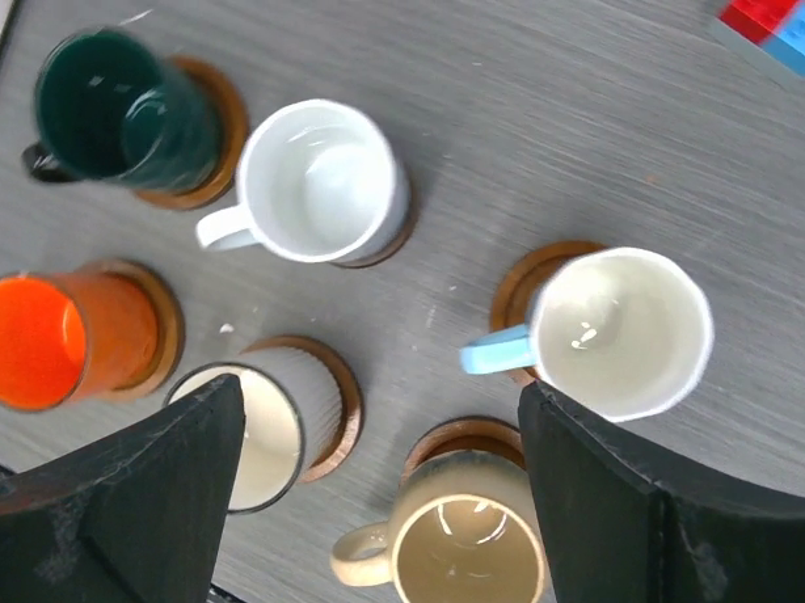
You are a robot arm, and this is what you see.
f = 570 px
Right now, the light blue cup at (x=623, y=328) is 0.176 m from the gripper tips.
